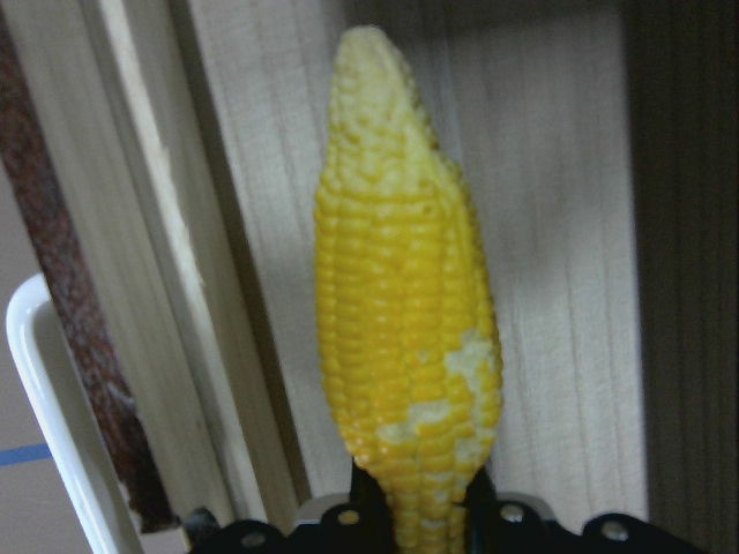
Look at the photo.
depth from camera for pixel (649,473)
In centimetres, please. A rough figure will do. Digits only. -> 20
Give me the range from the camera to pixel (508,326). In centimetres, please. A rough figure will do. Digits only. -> 18
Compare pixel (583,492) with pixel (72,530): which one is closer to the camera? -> pixel (583,492)
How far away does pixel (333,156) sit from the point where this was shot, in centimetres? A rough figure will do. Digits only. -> 12
